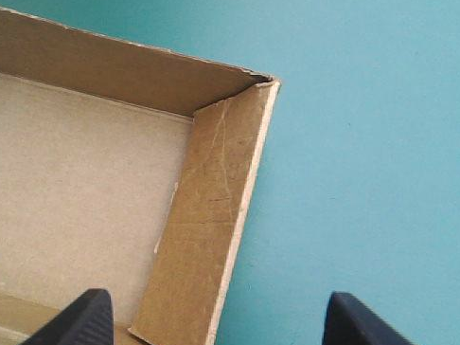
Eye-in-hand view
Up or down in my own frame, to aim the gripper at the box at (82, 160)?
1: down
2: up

1: down

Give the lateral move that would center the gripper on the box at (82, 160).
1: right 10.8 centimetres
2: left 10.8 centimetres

2: left 10.8 centimetres

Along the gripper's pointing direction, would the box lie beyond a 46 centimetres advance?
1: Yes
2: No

2: No

